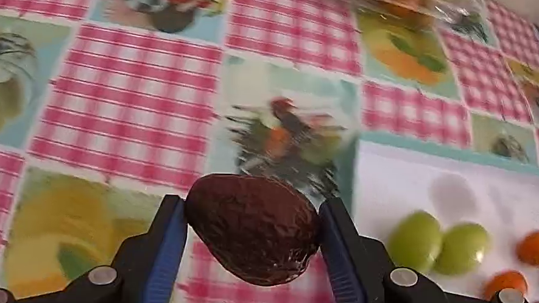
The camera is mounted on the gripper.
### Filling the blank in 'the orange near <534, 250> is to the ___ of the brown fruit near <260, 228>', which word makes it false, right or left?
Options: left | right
left

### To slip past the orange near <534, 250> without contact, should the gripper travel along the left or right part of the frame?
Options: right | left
left

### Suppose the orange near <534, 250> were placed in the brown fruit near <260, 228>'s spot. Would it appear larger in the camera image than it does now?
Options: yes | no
yes

